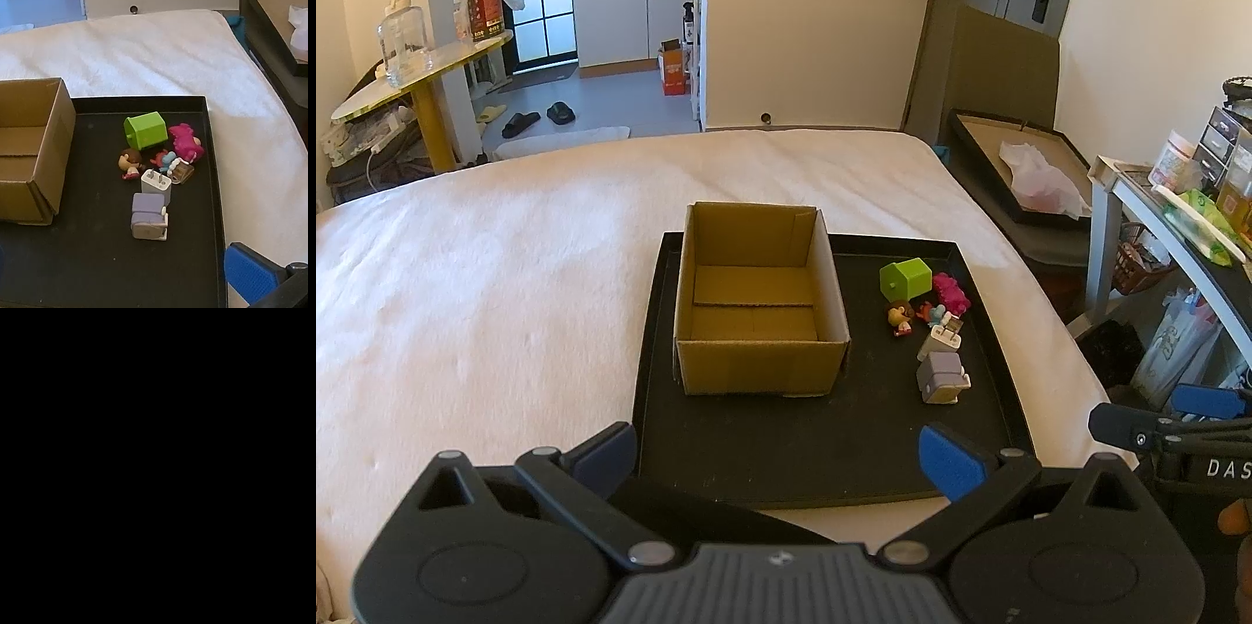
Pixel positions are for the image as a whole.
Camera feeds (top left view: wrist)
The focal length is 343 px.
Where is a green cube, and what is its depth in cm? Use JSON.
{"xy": [146, 130], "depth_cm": 48.1}
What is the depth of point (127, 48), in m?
0.746
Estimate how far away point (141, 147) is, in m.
0.486
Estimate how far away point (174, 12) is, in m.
0.850
